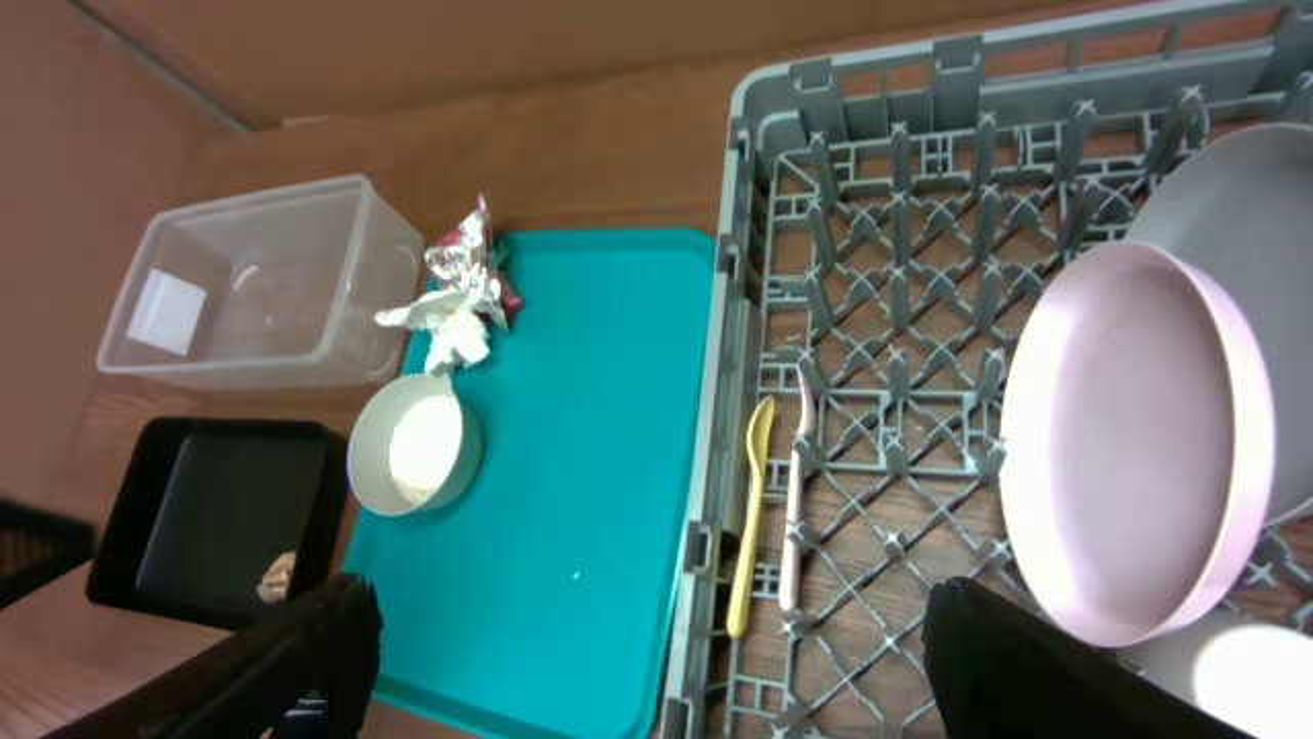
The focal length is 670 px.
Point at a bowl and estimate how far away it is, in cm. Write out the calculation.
Pixel: (1137, 399)
Endpoints: (1136, 245), (1136, 641)
Size in the image = 641 - 245 = 396 px
Real size ≈ 17.0 cm
Depth = focal length * real size / size in the image = 670 * 17.0 / 396 = 28.8 cm
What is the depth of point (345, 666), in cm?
8.5
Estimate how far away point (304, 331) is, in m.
0.715
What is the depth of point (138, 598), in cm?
67.0
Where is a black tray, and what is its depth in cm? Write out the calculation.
Pixel: (230, 501)
Endpoints: (199, 623), (240, 422)
Size in the image = sqrt((240 - 199)^2 + (623 - 422)^2) = 205 px
Real size ≈ 19.6 cm
Depth = focal length * real size / size in the image = 670 * 19.6 / 205 = 64.1 cm
